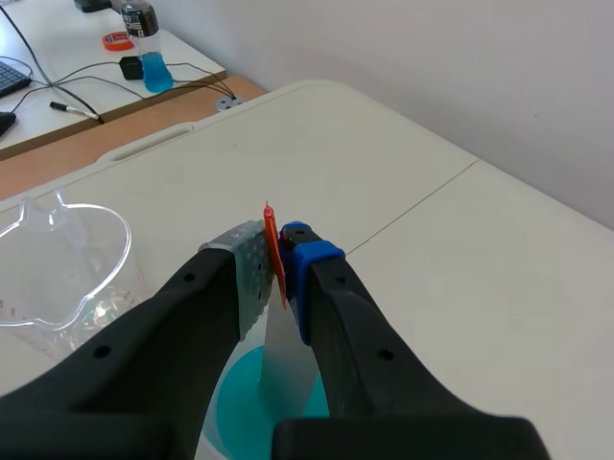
**For this image, determine the depth of the blue solution seen at (x=241, y=403). Use cm.**
23.4 cm

**Is the cream folding table seen at (x=403, y=192) or is the point at (x=389, y=369) the farther one from the camera?**
the cream folding table seen at (x=403, y=192)

**The point at (x=337, y=19) or the point at (x=536, y=147): which one is nearer the camera?**
the point at (x=536, y=147)

